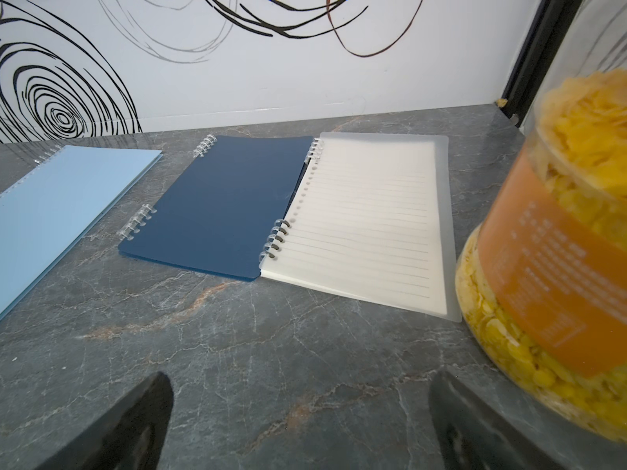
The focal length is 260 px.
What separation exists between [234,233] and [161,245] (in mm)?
73

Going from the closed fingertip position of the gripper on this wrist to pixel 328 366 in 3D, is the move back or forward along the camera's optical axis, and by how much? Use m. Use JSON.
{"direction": "forward", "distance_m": 0.079}

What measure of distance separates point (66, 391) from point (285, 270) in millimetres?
170

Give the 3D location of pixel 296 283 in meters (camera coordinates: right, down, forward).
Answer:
(-0.014, 0.037, 0.214)

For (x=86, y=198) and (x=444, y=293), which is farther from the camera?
(x=86, y=198)

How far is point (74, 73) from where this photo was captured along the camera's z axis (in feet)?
1.36

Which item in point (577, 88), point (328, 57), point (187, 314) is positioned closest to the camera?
point (577, 88)

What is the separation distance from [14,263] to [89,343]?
155 millimetres

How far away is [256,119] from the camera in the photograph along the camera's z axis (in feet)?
1.47

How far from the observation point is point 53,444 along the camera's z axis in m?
0.15

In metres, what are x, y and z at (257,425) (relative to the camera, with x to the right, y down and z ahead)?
(-0.034, 0.106, 0.156)

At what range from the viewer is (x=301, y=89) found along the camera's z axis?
1.367 ft

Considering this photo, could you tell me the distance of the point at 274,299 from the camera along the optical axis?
0.21 meters

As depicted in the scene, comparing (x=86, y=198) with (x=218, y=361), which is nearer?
(x=218, y=361)

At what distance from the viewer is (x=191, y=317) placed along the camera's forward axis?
20.4 centimetres

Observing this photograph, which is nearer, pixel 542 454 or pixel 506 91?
pixel 542 454

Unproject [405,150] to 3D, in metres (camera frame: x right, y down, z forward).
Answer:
(0.107, -0.092, 0.314)

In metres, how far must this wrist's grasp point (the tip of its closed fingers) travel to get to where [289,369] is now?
0.09

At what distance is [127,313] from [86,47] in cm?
42.6

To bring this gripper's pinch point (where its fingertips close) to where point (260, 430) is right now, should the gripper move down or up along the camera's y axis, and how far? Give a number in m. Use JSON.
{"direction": "down", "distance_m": 0.057}

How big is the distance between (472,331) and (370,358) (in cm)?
6.6

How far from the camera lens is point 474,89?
1.338 feet

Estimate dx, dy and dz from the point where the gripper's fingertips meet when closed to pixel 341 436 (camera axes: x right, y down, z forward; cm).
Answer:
(2.0, 5.6, 5.5)

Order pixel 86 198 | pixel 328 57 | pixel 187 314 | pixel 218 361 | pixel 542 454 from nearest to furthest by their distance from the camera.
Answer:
pixel 542 454 → pixel 218 361 → pixel 187 314 → pixel 86 198 → pixel 328 57

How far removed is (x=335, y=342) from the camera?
0.18 meters

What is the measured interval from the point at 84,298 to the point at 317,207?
0.22 meters

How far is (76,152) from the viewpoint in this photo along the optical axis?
0.39 m
